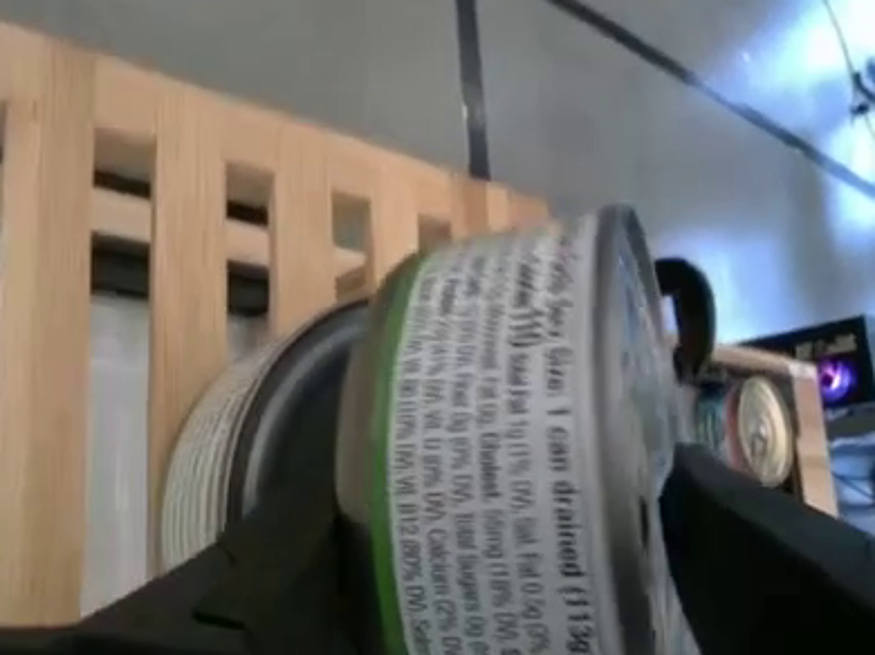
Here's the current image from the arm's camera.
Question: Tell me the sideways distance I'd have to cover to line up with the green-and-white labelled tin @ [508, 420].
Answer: left 0.003 m

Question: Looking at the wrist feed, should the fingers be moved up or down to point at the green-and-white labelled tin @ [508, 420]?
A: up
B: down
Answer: A

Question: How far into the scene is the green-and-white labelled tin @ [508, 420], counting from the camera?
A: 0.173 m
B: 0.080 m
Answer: B

